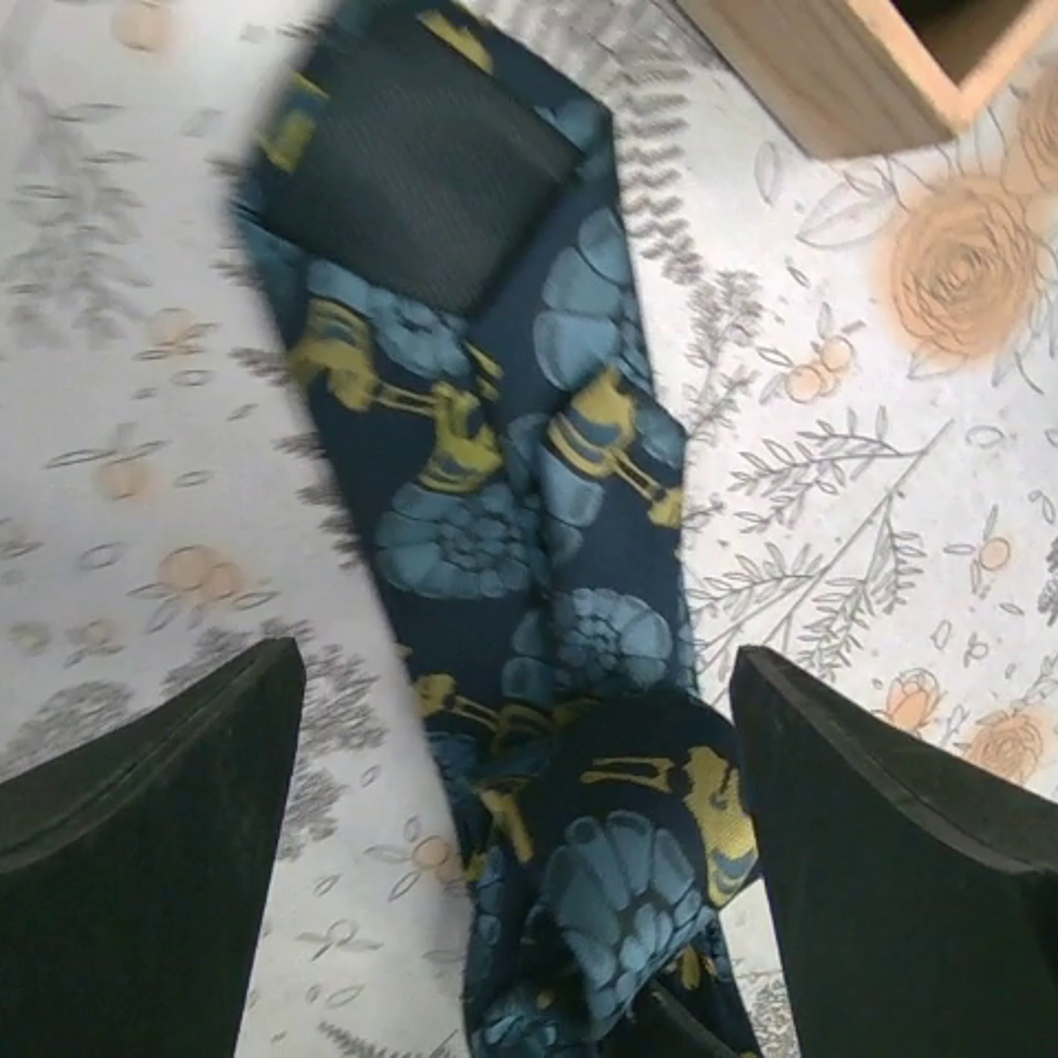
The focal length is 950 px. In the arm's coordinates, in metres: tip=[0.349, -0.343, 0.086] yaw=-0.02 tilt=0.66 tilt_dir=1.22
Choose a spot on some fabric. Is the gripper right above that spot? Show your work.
Fabric: at (492, 424)
Where the gripper would land: (448, 547)
Offset right in the image ≈ 0.009 m
Offset up in the image ≈ 0.028 m
Image right, in the arm's axes = (cos(yaw), sin(yaw)) = (cos(-0.02), sin(-0.02)) = (1.000, -0.020)
Image up, in the arm's axes = (-sin(yaw), cos(yaw)) = (0.020, 1.000)
Move = offset right · image right + offset up · image up = 0.009 · (1.000, -0.020) + 0.028 · (0.020, 1.000) = (0.010, 0.028) m
Goal = tip + move = (0.349, -0.343) + (0.010, 0.028) = (0.359, -0.315) m
Length of the move = √(0.010² + 0.028²) = 0.030 m
Lined up (within 0.02 m)? 0.030 ≥ 0.02, so no
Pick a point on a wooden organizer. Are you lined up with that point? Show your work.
Wooden organizer: at (876, 76)
Where the gripper would land: (448, 547)
Offset right in the image ≈ 0.070 m
Offset up in the image ≈ 0.093 m
Image right, in the arm's axes = (cos(yaw), sin(yaw)) = (cos(-0.02), sin(-0.02)) = (1.000, -0.020)
Image up, in the arm's axes = (-sin(yaw), cos(yaw)) = (0.020, 1.000)
Move = offset right · image right + offset up · image up = 0.070 · (1.000, -0.020) + 0.093 · (0.020, 1.000) = (0.072, 0.092) m
Goal = tip + move = (0.349, -0.343) + (0.072, 0.092) = (0.421, -0.251) m
Length of the move = √(0.072² + 0.092²) = 0.117 m
Lined up (within 0.02 m)? 0.117 ≥ 0.02, so no
